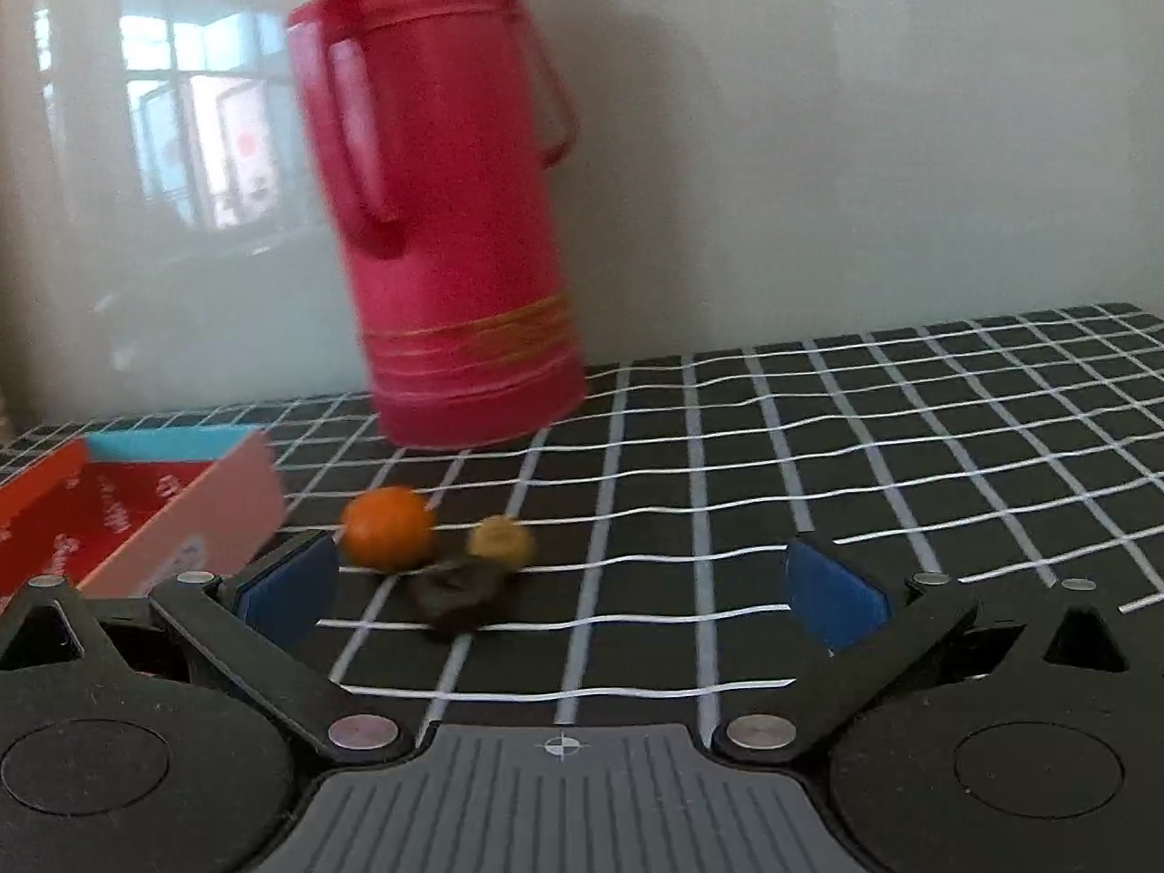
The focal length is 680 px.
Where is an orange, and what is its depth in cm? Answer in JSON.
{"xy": [389, 522], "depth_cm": 29.0}
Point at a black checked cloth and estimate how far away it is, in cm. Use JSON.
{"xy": [1004, 452], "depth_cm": 29.7}
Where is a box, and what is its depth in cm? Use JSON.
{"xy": [122, 509], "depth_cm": 39.1}
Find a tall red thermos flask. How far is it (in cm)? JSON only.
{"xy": [415, 46], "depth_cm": 35.0}
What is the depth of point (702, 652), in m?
0.223
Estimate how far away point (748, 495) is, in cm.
31.8
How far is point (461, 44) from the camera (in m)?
0.360
